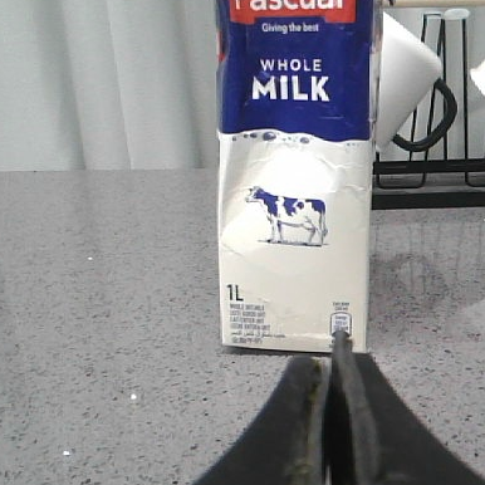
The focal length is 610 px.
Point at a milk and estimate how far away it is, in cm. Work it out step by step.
Pixel: (293, 168)
Opposite edges: (219, 167), (372, 167)
Size in pixels = 372 − 219 = 153 px
Physical size ≈ 7.1 cm
Distance = focal length × physical size / size in pixels = 610 × 7.1 / 153 = 28.3 cm
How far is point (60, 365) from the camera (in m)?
0.314
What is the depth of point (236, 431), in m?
0.259
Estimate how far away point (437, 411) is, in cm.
27.0
